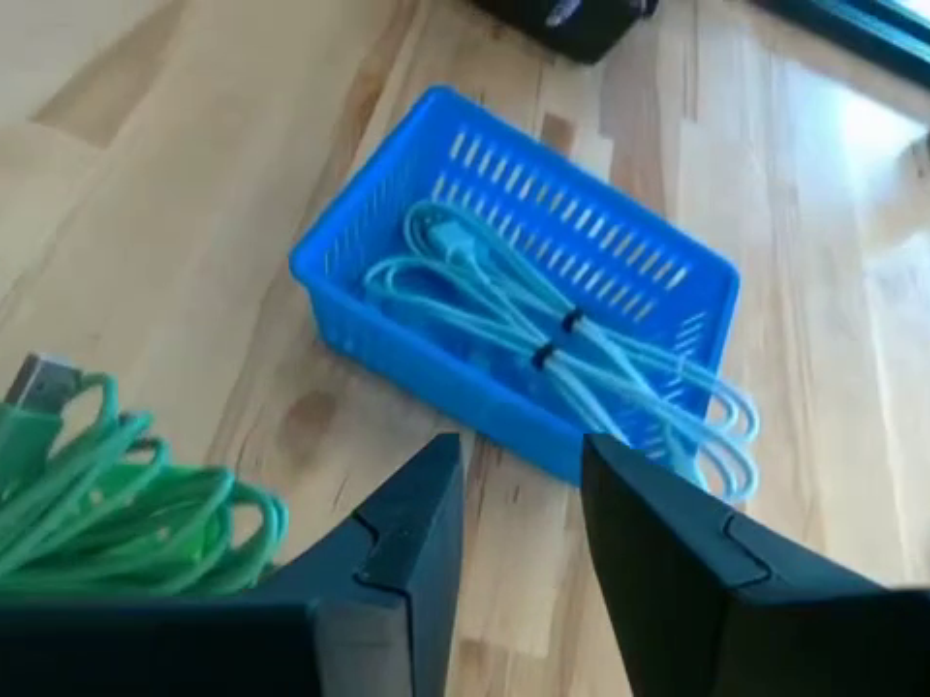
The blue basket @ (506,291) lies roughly 0.165 metres from the fingertips.
